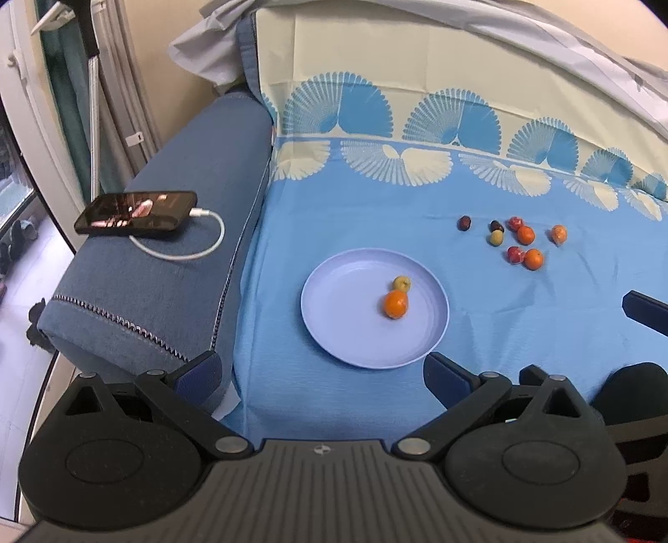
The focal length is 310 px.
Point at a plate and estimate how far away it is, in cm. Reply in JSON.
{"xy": [344, 293], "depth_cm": 44.4}
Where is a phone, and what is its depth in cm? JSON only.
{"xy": [119, 214], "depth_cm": 31.3}
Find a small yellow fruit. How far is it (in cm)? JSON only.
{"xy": [402, 283], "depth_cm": 43.7}
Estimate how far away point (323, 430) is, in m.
0.322
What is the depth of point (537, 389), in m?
0.081
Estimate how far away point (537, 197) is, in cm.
60.9
